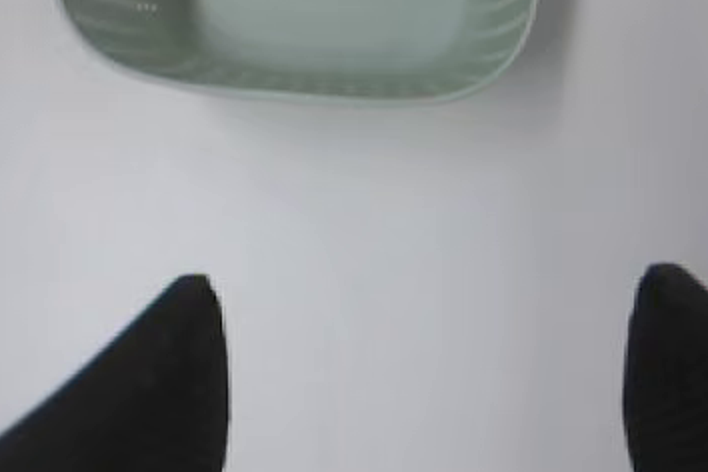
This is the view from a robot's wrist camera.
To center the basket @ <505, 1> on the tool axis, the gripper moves 3.0 centimeters right and 2.2 centimeters down.
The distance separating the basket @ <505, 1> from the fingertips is 23.1 centimeters.
